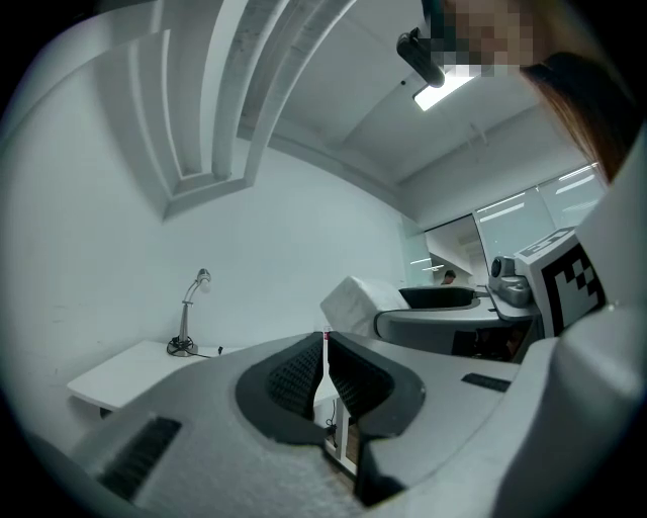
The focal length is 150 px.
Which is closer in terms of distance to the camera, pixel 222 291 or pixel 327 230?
pixel 222 291

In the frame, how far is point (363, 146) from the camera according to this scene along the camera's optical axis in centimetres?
212.7

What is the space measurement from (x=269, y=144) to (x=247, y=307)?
1.649 m

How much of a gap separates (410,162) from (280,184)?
101.36 inches

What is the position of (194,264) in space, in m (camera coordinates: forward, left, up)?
(0.733, 0.755, -0.040)

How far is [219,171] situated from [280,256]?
0.745 meters

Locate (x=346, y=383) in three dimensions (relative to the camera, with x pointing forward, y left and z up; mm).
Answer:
(76, -13, -76)

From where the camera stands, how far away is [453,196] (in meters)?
1.996

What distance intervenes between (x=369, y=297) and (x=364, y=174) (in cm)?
250.1

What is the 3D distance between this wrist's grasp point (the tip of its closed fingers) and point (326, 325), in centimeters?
104.9

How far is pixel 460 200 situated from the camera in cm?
190.4

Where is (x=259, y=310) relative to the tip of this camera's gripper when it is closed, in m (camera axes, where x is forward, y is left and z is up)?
(0.754, 0.403, -0.267)

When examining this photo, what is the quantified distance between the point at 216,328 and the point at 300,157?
5.991 feet

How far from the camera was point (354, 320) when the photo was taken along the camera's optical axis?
14.0cm

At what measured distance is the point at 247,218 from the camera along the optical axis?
3.166 feet

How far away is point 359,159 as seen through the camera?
2198 mm

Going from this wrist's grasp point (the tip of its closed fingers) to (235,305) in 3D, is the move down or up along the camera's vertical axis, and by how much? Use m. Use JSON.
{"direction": "down", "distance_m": 0.224}

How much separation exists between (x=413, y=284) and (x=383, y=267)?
2.158ft

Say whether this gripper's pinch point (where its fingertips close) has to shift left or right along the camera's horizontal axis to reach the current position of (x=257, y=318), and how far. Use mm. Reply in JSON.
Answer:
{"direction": "left", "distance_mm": 412}

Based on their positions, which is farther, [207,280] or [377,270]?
[377,270]

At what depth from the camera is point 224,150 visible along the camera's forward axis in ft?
2.325

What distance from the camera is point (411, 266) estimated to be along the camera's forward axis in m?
1.903

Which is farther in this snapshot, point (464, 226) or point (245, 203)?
point (464, 226)

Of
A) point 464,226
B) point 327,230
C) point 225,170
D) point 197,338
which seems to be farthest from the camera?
point 464,226

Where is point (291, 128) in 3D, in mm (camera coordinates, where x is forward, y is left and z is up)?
(1621, 423, 1683)

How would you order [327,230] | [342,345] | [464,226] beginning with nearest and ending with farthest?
[342,345] → [327,230] → [464,226]

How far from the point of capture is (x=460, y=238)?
3.906 metres
